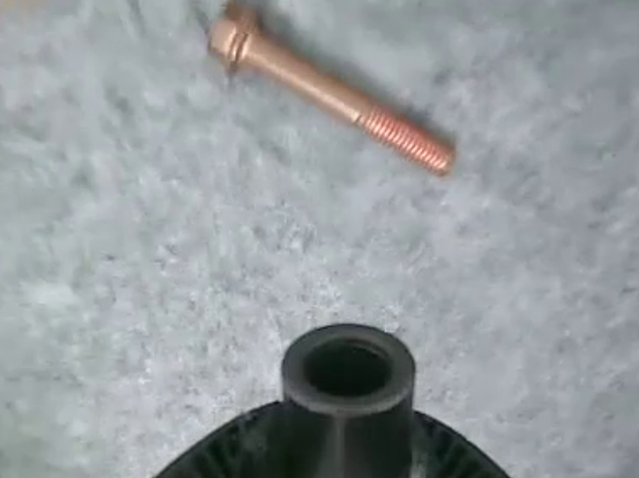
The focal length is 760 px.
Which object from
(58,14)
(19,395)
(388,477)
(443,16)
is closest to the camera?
(388,477)

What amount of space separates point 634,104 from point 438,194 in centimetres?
6.1

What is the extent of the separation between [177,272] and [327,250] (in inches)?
1.98

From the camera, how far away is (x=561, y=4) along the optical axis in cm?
21.1

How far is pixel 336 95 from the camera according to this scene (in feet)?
0.722

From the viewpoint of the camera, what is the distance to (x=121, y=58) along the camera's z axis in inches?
9.39

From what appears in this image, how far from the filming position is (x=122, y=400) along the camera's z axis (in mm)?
266

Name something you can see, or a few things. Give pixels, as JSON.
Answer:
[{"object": "black sleeve", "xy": [344, 380]}]

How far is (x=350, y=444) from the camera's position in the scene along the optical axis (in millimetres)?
107

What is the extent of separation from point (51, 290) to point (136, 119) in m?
0.066

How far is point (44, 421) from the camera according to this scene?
274mm

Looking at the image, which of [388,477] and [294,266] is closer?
[388,477]

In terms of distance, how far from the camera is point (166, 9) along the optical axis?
9.15 inches

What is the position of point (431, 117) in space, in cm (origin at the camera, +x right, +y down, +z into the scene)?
(3.3, -3.5, 22.4)

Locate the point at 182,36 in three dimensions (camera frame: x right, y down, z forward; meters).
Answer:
(-0.039, -0.058, 0.233)

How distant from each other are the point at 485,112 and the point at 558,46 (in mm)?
26

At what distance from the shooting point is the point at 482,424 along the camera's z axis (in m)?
0.243

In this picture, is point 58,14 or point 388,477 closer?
point 388,477
